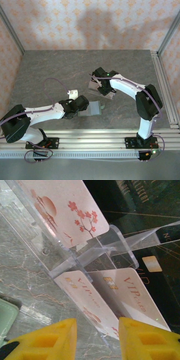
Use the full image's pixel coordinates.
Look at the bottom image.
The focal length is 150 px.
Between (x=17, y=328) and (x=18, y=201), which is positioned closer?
(x=18, y=201)

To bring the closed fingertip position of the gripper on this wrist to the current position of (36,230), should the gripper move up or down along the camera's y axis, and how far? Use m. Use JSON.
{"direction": "up", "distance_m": 0.069}

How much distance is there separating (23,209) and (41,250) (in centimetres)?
3.7

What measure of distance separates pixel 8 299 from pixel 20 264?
3.6 cm

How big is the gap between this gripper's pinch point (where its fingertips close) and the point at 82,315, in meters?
0.070

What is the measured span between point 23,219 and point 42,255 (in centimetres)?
3.4

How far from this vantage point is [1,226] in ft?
0.412

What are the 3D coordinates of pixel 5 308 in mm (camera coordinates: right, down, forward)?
(-77, 36, 137)

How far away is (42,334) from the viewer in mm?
72

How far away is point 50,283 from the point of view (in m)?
0.145

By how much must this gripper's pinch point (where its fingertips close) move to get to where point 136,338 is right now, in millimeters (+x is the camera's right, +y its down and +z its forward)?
(16, -4, -29)

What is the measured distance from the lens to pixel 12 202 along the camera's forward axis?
12.3 cm

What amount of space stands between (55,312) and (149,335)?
0.107m

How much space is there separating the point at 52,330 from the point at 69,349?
0.042 ft

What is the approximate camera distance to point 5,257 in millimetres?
132

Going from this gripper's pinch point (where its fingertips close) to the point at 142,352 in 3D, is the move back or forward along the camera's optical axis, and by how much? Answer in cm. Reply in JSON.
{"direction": "back", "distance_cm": 3.9}

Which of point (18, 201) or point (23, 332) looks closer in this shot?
point (18, 201)

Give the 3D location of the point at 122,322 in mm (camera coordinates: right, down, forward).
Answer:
(18, 30, 83)

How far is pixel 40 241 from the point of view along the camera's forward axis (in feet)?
0.439

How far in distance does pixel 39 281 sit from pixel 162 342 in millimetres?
115

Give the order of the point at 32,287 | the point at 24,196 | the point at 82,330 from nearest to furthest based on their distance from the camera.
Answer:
the point at 24,196 < the point at 32,287 < the point at 82,330

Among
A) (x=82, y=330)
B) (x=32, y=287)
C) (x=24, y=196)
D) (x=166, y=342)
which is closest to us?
(x=166, y=342)

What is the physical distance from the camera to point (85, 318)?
0.162 meters

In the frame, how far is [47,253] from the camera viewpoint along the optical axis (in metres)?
0.138

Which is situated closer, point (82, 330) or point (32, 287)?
point (32, 287)

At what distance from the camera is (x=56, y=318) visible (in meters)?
0.156

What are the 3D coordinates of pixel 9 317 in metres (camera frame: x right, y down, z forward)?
(-0.076, 0.045, 0.142)
